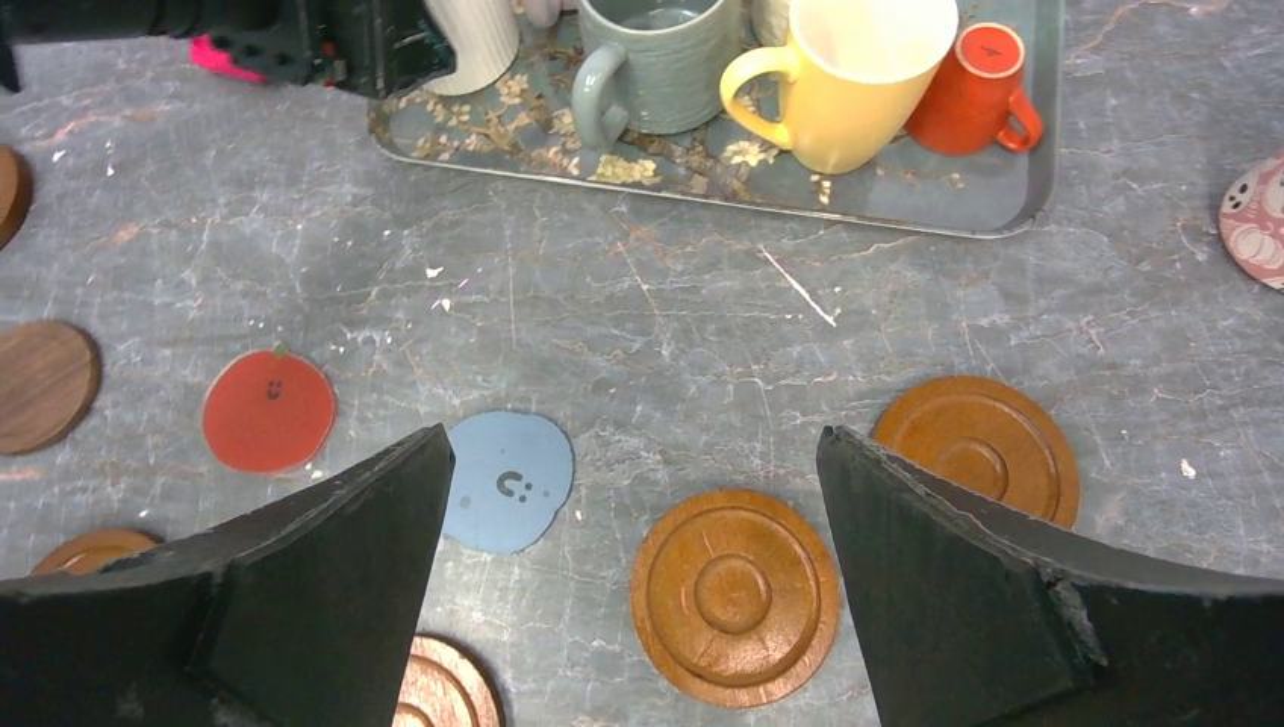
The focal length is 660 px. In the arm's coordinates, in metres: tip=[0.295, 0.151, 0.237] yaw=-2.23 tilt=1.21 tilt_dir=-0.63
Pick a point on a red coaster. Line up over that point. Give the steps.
Red coaster: pixel (270, 402)
Spot straight below the gripper: (672, 521)
Error right in the picture ≈ -0.251 m
Error up in the picture ≈ 0.075 m
Picture right, in the arm's axes = (cos(yaw), sin(yaw)) = (cos(-2.23), sin(-2.23)) = (-0.612, -0.790)
Picture up, in the arm's axes = (-sin(yaw), cos(yaw)) = (0.790, -0.612)
Move = error right * picture right + error up * picture up = -0.251 * (-0.612, -0.790) + 0.075 * (0.790, -0.612) = (0.213, 0.152) m
Target = tip + move = (0.295, 0.151) + (0.213, 0.152) = (0.508, 0.303) m
Distance to move = sqrt(0.213^2 + 0.152^2) = 0.262 m
Lined up already (within 0.02 m)? 0.262 >= 0.02, so no
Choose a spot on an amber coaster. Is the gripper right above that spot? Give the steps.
Amber coaster: pixel (733, 591)
Spot straight below the gripper: (672, 521)
Error right in the picture ≈ 0.032 m
Error up in the picture ≈ -0.036 m
Picture right, in the arm's axes = (cos(yaw), sin(yaw)) = (cos(-2.23), sin(-2.23)) = (-0.612, -0.790)
Picture up, in the arm's axes = (-sin(yaw), cos(yaw)) = (0.790, -0.612)
Move = error right * picture right + error up * picture up = 0.032 * (-0.612, -0.790) + (-0.036) * (0.790, -0.612) = (-0.048, -0.003) m
Target = tip + move = (0.295, 0.151) + (-0.048, -0.003) = (0.247, 0.148) m
Distance to move = sqrt((-0.048)^2 + (-0.003)^2) = 0.048 m
Lined up (within 0.02 m)? 0.048 >= 0.02, so no
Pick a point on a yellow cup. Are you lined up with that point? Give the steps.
Yellow cup: pixel (862, 52)
Spot straight below the gripper: (672, 521)
Error right in the picture ≈ 0.106 m
Error up in the picture ≈ 0.230 m
Picture right, in the arm's axes = (cos(yaw), sin(yaw)) = (cos(-2.23), sin(-2.23)) = (-0.612, -0.790)
Picture up, in the arm's axes = (-sin(yaw), cos(yaw)) = (0.790, -0.612)
Move = error right * picture right + error up * picture up = 0.106 * (-0.612, -0.790) + 0.230 * (0.790, -0.612) = (0.117, -0.224) m
Target = tip + move = (0.295, 0.151) + (0.117, -0.224) = (0.412, -0.073) m
Distance to move = sqrt(0.117^2 + (-0.224)^2) = 0.253 m
Lined up (within 0.02 m)? 0.253 >= 0.02, so no
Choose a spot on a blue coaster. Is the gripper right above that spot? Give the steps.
Blue coaster: pixel (515, 461)
Spot straight below the gripper: (672, 521)
Error right in the picture ≈ -0.091 m
Error up in the picture ≈ 0.036 m
Picture right, in the arm's axes = (cos(yaw), sin(yaw)) = (cos(-2.23), sin(-2.23)) = (-0.612, -0.790)
Picture up, in the arm's axes = (-sin(yaw), cos(yaw)) = (0.790, -0.612)
Move = error right * picture right + error up * picture up = -0.091 * (-0.612, -0.790) + 0.036 * (0.790, -0.612) = (0.084, 0.050) m
Target = tip + move = (0.295, 0.151) + (0.084, 0.050) = (0.379, 0.201) m
Distance to move = sqrt(0.084^2 + 0.050^2) = 0.098 m
Lined up (within 0.02 m)? 0.098 >= 0.02, so no
